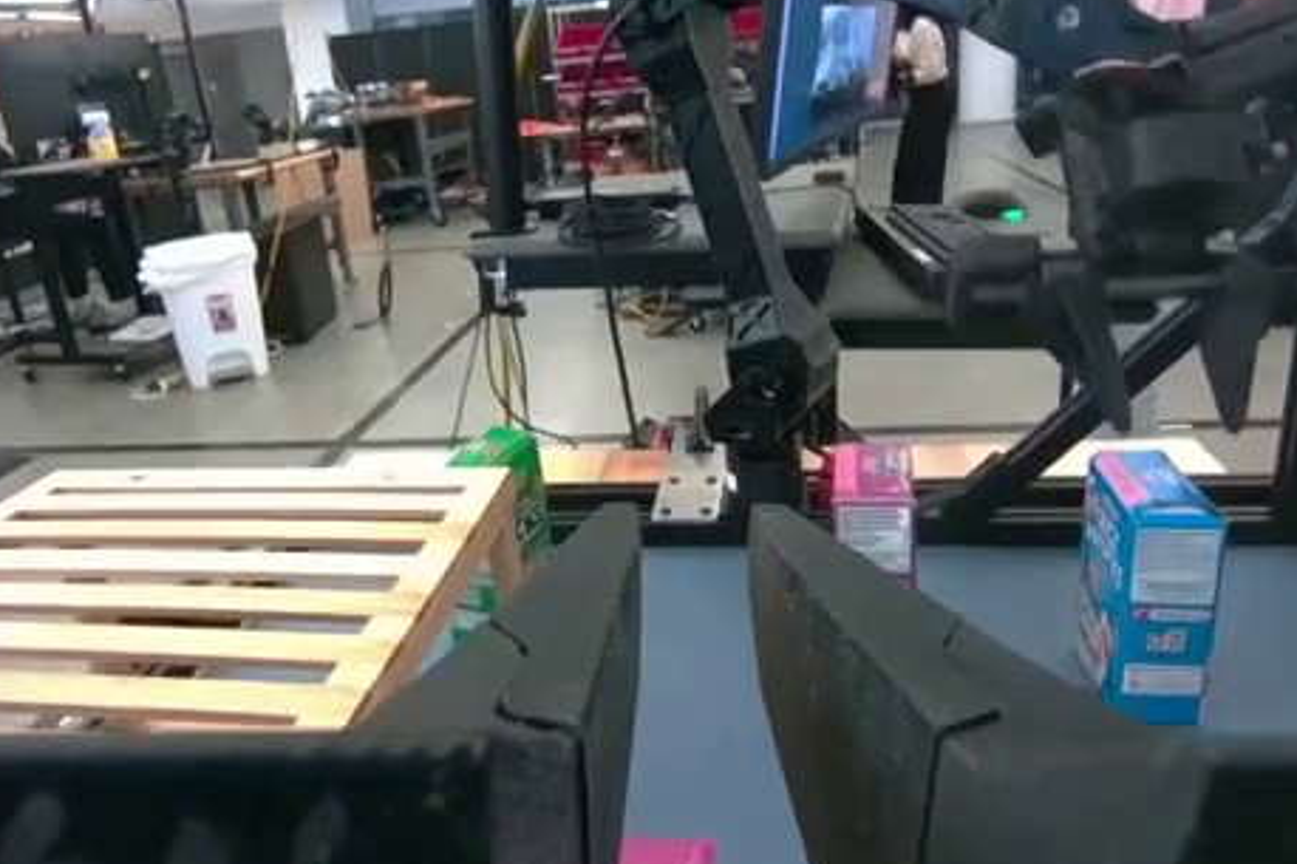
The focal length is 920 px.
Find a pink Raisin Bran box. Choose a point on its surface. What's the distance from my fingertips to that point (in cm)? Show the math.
Where the fingertips would meet: at (696, 544), depth ≈ 11.0 cm
Pink Raisin Bran box: at (870, 468), depth ≈ 50.4 cm
Ahead = object depth - fingertip depth = 50.4 - 11.0 = 39.4 cm
Right of the fingertips ≈ 13.3 cm
Down from the fingertips ≈ 2.8 cm
Straight-line distance = √(ahead² + right² + down²) = √(39.4² + 13.3² + 2.8²) = 41.7 cm
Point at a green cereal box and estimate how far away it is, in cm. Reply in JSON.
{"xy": [505, 446], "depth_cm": 57.8}
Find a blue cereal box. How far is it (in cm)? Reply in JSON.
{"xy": [1153, 528], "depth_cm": 43.3}
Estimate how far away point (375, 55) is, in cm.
536.8
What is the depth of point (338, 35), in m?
5.286
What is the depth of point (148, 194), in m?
4.331
